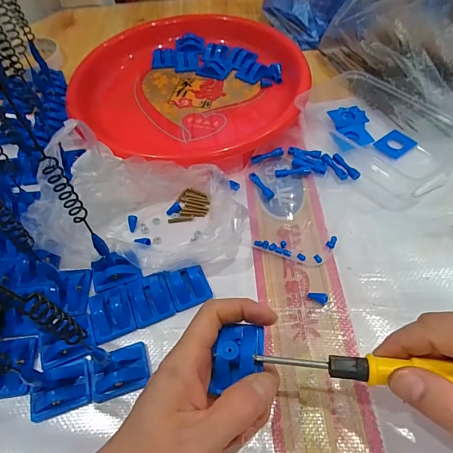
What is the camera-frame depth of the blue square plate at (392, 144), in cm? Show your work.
Edge pixels: (373, 146), (417, 143)
Physical size across the view ≈ 4.9 cm
Apparent size = sqrt((417 - 373)^2 + (146 - 143)^2) = 44 px
Focal length ≈ 350 px
Depth = focal length * physical size / apparent size = 350 * 4.9 / 44 = 39.0 cm
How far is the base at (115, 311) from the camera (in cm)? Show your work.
Edge pixels: (104, 291), (117, 338)
Physical size across the view ≈ 4.1 cm
Apparent size = sqrt((117 - 104)^2 + (338 - 291)^2) = 49 px
Depth = focal length * physical size / apparent size = 350 * 4.1 / 49 = 29.3 cm
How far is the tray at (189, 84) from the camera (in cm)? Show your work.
Edge pixels: (68, 82), (299, 111)
Physical size across the view ≈ 30.7 cm
Apparent size = sqrt((299 - 68)^2 + (111 - 82)^2) = 233 px
Depth = focal length * physical size / apparent size = 350 * 30.7 / 233 = 46.1 cm
